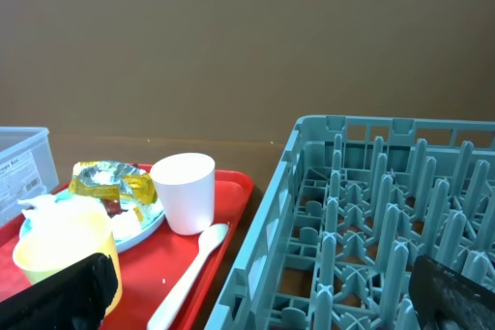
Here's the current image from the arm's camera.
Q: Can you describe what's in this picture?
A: A red tray holding a white cup, a yellow cup, a spoon, and a plate with crumpled foil wrapping sits beside a blue-green dish rack with rows of pegs, with a clear plastic bin at the left edge.
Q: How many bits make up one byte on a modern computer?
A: Eight bits
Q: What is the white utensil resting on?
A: A red tray
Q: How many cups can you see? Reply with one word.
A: Two
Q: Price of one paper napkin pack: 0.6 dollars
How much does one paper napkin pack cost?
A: 0.6 dollars
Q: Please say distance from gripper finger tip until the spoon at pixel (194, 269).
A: 0.258 m
